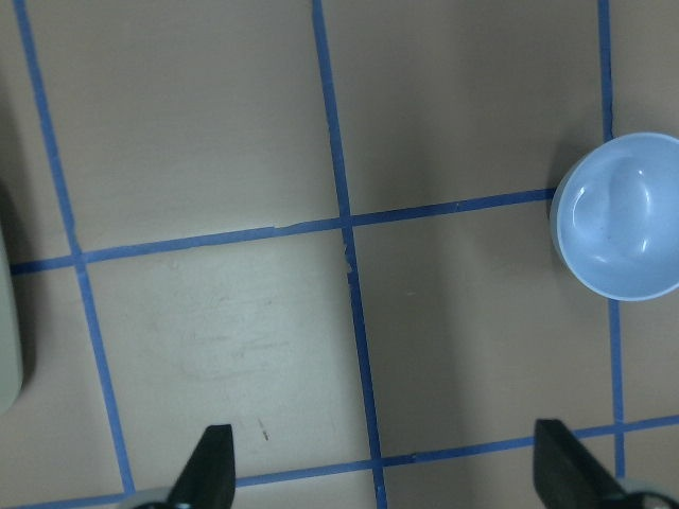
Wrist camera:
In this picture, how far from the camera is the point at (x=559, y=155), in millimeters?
436 mm.

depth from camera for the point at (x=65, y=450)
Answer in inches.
18.2 in.

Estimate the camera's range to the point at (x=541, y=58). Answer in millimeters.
421 mm.

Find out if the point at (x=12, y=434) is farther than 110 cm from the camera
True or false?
False.

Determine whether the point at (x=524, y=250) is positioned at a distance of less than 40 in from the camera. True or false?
True.

